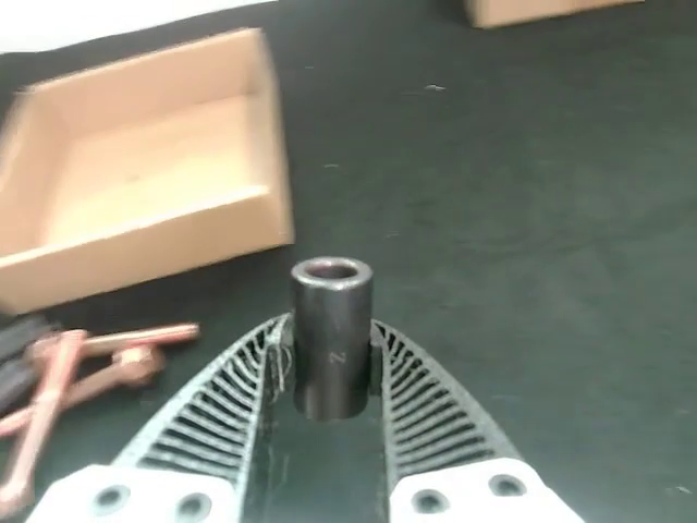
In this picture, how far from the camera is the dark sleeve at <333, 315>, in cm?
11.3
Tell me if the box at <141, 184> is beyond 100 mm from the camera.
yes
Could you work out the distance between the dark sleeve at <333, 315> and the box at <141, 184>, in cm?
26.4
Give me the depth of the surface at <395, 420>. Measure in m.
0.096
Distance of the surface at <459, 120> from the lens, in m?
0.302
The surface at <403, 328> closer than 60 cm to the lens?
yes
